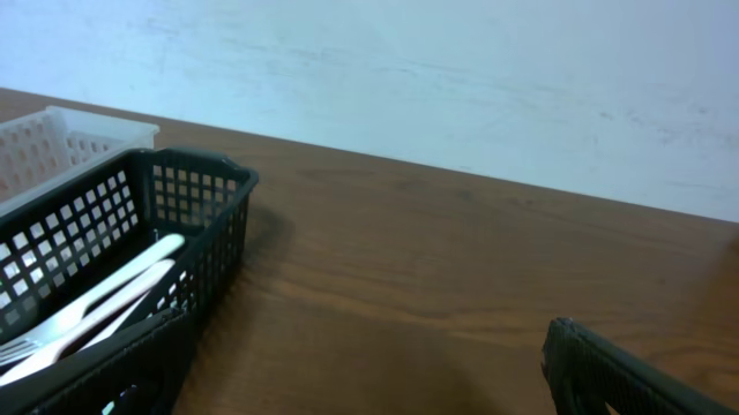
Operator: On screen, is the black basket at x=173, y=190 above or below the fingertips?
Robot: Above
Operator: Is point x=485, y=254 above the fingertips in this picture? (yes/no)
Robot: Yes
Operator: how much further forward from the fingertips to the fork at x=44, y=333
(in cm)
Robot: Approximately 12 cm
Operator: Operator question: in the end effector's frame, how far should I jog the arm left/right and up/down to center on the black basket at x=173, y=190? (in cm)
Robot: Left by 19 cm / down by 7 cm
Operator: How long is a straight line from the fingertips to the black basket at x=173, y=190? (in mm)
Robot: Approximately 331 mm
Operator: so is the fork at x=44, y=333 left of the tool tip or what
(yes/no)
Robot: Yes
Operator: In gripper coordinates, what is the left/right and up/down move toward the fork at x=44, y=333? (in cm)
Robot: Left by 22 cm / down by 12 cm
